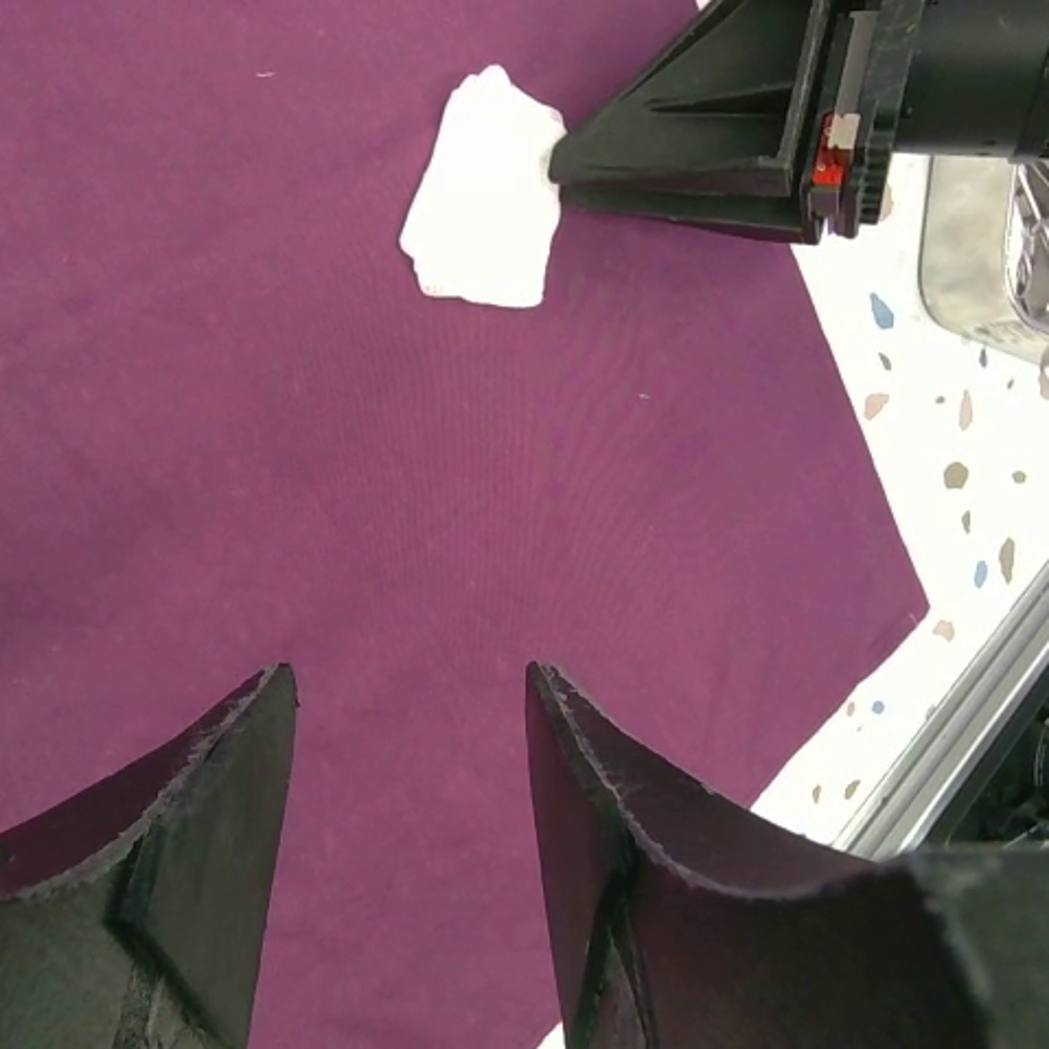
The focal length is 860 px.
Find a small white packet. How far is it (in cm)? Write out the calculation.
Position in the image: (485, 209)
Edges: (464, 298), (511, 84)
Apparent size = √((511 - 464)² + (298 - 84)²) = 219 px
True size ≈ 7.9 cm
Depth = focal length · true size / apparent size = 860 · 7.9 / 219 = 31.0 cm
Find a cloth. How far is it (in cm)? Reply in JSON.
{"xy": [121, 425], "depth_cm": 24.5}
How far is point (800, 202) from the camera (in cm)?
25.5
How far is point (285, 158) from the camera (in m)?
0.263
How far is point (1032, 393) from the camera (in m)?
0.468
